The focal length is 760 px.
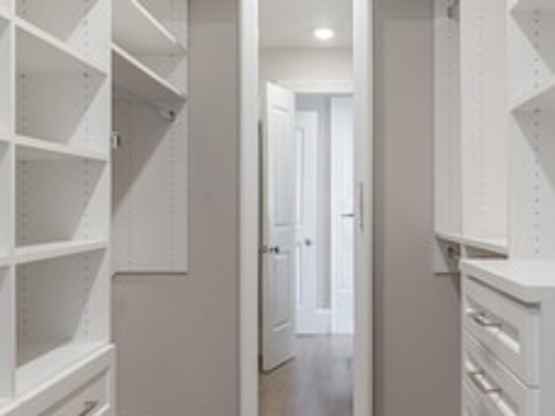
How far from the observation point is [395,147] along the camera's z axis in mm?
3666

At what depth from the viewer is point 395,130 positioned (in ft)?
12.0

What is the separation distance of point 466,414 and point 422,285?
62.8 inches

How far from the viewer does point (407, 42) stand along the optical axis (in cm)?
367

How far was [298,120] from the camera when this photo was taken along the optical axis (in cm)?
328

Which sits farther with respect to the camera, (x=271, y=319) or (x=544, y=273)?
(x=271, y=319)

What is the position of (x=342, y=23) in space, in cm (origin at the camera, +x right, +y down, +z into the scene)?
(28, -79, 326)

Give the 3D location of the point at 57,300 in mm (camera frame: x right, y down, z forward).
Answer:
(-696, 293, 2449)

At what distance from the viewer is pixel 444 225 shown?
358cm

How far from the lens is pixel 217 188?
3745 mm

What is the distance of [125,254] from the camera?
3784mm

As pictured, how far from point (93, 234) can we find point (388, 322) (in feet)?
5.65

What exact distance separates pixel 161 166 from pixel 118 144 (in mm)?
232

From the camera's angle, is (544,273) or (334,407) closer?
(544,273)

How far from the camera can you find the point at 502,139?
2.79 meters

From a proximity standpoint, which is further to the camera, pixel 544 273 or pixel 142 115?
pixel 142 115

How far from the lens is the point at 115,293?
3.79 m

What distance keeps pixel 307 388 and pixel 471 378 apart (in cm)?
139

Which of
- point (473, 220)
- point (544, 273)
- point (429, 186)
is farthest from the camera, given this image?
point (429, 186)

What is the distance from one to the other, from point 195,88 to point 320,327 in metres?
1.33

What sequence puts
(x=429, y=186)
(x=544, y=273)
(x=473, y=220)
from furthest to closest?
(x=429, y=186), (x=473, y=220), (x=544, y=273)

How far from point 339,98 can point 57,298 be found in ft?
4.83

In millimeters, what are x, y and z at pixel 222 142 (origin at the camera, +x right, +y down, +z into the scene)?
(-263, -321, 3732)
